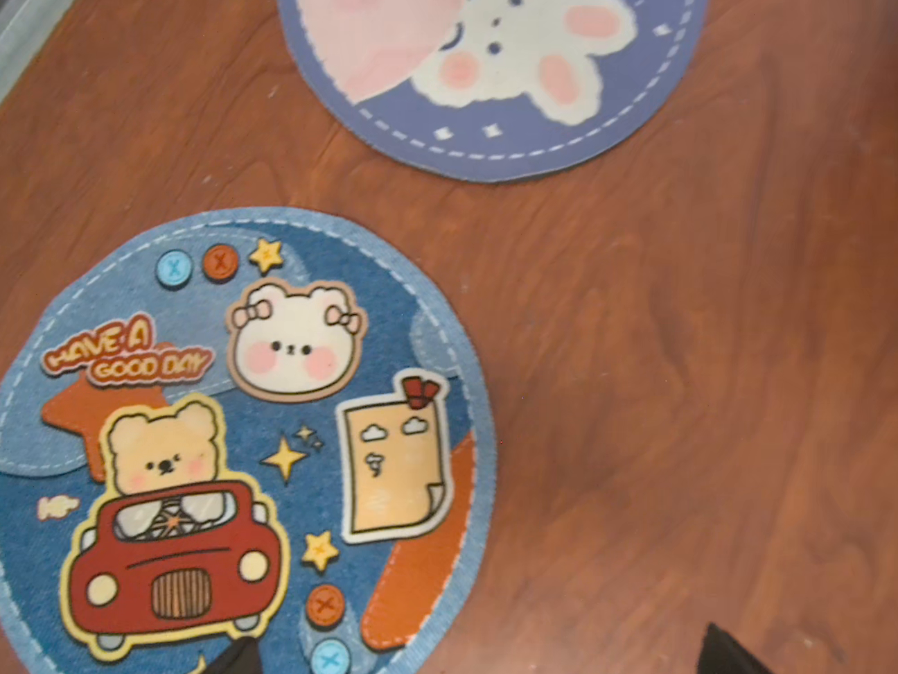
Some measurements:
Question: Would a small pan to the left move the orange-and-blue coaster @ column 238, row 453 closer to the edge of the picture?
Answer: No

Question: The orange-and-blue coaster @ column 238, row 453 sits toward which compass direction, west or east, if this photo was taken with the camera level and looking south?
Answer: East

